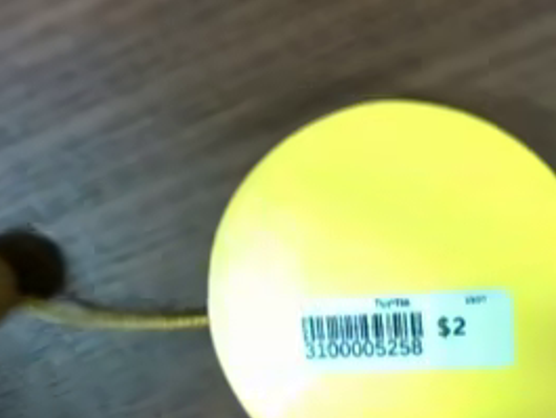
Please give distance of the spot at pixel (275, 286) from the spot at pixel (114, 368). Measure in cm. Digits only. 3.2
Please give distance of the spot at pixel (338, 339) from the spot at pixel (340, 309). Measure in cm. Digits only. 0.4
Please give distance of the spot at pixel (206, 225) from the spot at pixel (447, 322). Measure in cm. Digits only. 3.8
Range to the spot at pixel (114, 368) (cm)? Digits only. 10.6
